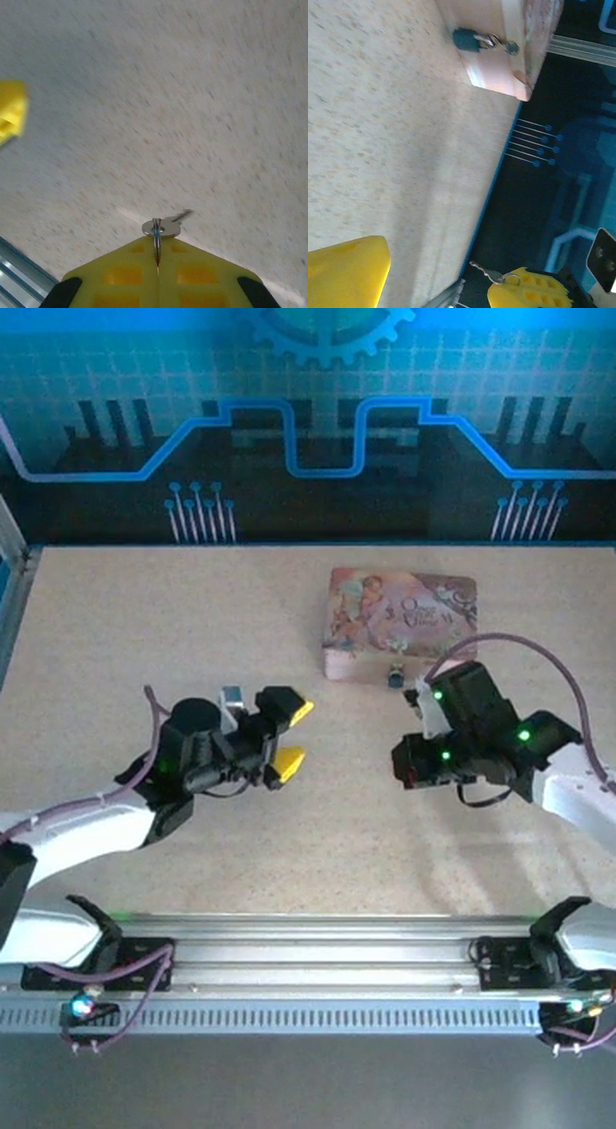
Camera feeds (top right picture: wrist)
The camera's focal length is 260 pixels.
The tiny dark bluish padlock at pixel (466, 40) lies to the gripper's left.
The gripper-frame vertical offset from the gripper line to the flat pink tin at pixel (495, 69) comes out to 2 centimeters up.
In the tool frame, the up-or-down offset from the tool line to the tiny dark bluish padlock at pixel (466, 40) is 6 centimeters up.
In the gripper's forward direction, the gap from the tips to the flat pink tin at pixel (495, 69) measures 26 centimeters.
To grasp the flat pink tin at pixel (495, 69), the jaws have to slide left.
